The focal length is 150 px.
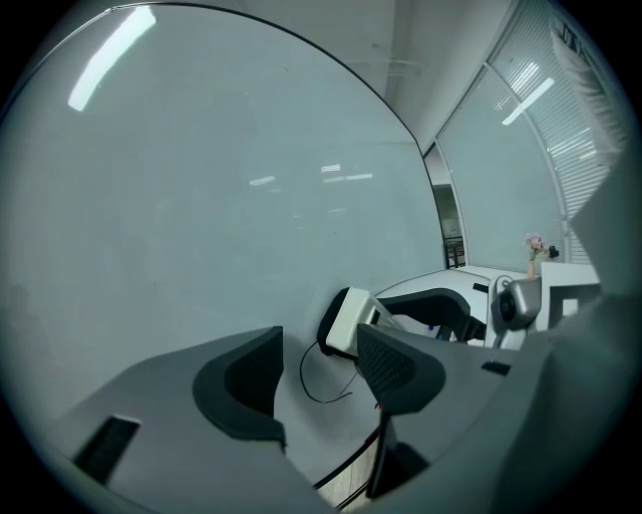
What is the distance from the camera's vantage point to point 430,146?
1.445 metres

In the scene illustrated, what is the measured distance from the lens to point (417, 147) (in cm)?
58.2

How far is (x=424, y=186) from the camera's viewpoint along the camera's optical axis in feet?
1.606

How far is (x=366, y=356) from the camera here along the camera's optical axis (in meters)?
0.079

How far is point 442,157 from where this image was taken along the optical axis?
128.7cm

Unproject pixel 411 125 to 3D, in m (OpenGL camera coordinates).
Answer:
(1.348, 1.945, -1.640)

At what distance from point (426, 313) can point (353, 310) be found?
0.263ft

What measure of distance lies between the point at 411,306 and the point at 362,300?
5.6cm

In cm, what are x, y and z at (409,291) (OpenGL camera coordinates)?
(8.3, -3.4, -12.8)

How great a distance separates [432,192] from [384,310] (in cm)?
73.6

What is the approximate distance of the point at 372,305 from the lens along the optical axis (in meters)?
0.119

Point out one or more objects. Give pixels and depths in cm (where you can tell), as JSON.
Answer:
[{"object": "eraser", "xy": [347, 322], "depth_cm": 11.3}, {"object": "whiteboard", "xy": [201, 200]}]

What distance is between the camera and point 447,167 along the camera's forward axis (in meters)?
1.266

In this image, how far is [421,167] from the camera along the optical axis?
1.726 ft

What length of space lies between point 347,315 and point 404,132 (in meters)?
0.745
